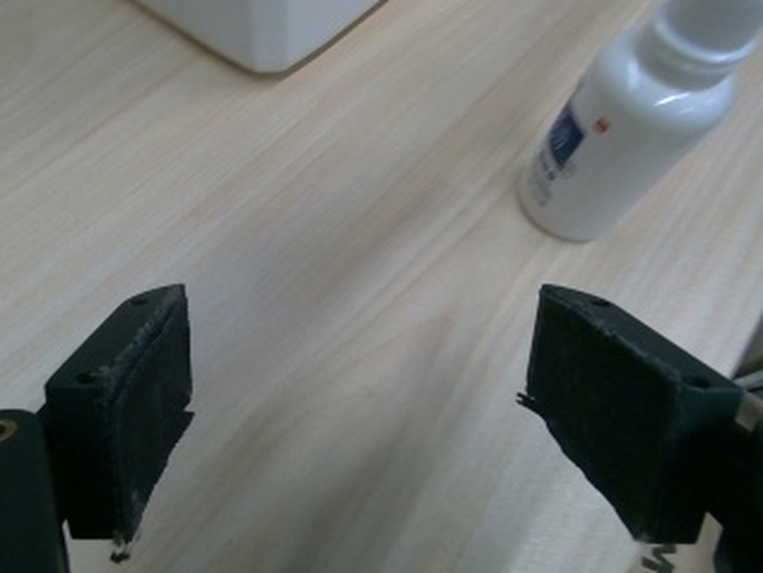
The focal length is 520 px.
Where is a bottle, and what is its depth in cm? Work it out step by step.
Pixel: (636, 114)
Endpoints: (604, 51), (694, 145)
Span in pixels = sqrt((694 - 604)^2 + (145 - 51)^2) = 130 px
Physical span: about 2.9 cm
Distance = focal length * physical span / span in pixels = 520 * 2.9 / 130 = 11.6 cm
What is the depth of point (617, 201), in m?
0.138
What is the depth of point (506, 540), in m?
0.122
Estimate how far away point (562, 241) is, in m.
0.158
